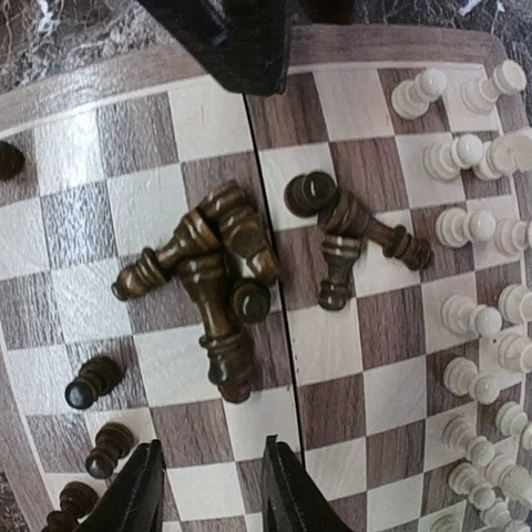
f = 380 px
Q1. Which way to the dark pawn at 1,160 from the tool tip, left or right? Use a full sentence.
A1. Relative to the end effector, the dark pawn at 1,160 falls on the left.

Q2. What's the straight-line gap from fingertip to the chessboard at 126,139? Use a full sentence.
A2. Measured at the fingertips, my distance to the chessboard is 0.117 m.

Q3. Determine if the end effector, advanced 0.09 m along its pointing direction, would still be short of the dark pawn at 1,160. Reply YES or NO.
A3. NO

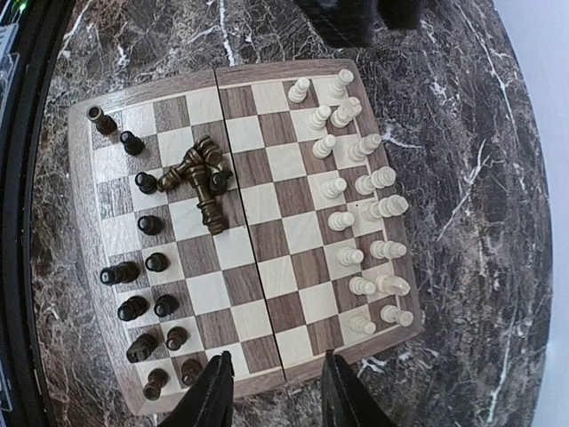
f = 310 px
Q4. Which way to the chessboard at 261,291 from the tool tip, left or right? Use a full sentence.
A4. Relative to the end effector, the chessboard falls on the left.

Q5. What's the straight-line gap from fingertip to the dark pawn at 133,144? Use a full sentence.
A5. Measured at the fingertips, my distance to the dark pawn at 133,144 is 0.198 m.

Q6. Determine if the end effector, advanced 0.05 m along its pointing direction, would still be short of the chessboard. Reply YES or NO.
A6. YES

